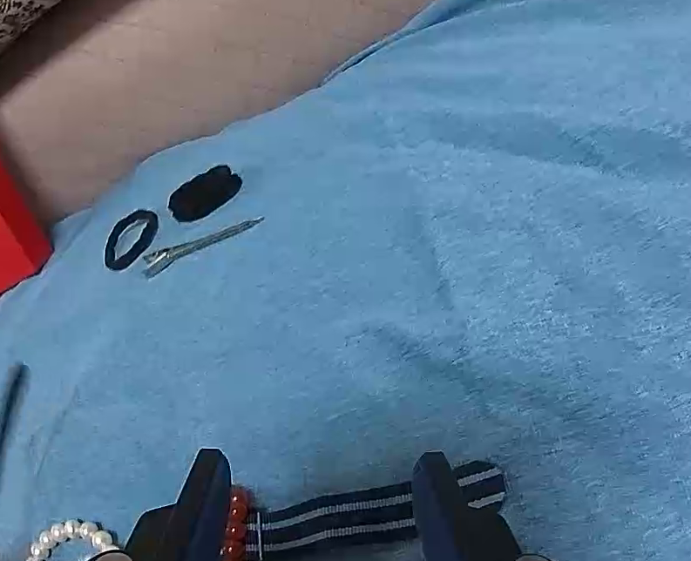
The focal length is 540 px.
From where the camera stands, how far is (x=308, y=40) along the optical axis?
415mm

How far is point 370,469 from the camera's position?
0.598ft

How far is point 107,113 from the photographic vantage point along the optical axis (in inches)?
17.60

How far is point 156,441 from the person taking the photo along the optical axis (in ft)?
0.78

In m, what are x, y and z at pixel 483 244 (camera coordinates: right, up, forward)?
(0.057, 0.016, 0.219)

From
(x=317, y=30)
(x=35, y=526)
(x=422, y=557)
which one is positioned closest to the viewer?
(x=422, y=557)

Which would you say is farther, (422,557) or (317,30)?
(317,30)

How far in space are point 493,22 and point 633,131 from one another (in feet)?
0.54

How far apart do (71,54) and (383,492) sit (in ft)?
1.48

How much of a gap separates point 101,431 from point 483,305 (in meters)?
0.20

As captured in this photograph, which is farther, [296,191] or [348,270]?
[296,191]

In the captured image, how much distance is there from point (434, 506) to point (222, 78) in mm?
419

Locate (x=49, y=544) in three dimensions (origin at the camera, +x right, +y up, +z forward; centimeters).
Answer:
(-14.7, -12.9, 21.3)

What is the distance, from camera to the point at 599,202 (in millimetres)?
204

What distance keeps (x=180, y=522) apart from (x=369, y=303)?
151mm

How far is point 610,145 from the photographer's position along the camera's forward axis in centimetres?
21.9

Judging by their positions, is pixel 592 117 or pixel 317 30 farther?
pixel 317 30

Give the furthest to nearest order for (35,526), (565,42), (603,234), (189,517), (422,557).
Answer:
(565,42) > (35,526) > (603,234) > (422,557) > (189,517)

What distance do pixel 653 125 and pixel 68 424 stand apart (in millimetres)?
344

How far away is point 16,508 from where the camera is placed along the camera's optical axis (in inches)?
9.87

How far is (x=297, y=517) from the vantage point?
7.12 inches

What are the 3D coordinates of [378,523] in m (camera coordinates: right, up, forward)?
(0.012, -0.082, 0.168)

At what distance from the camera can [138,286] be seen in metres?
0.32
